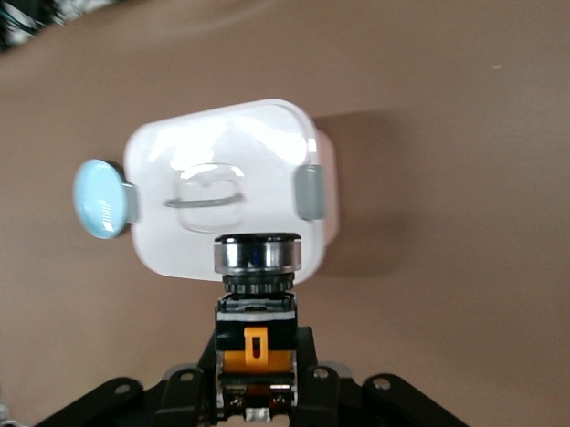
> Estimate the depth separation of pixel (323,148) relative to pixel (224,275). I need it in centimeters. Tell me briefly.
About 37.3 centimetres.
> checking depth order, pixel (12,331) or pixel (359,254) nearer the camera? Tell me briefly.
Pretty sure it's pixel (359,254).
> Identify the one closer to the camera: pixel (88,293) or pixel (272,281). Tell me briefly.
That's pixel (272,281).
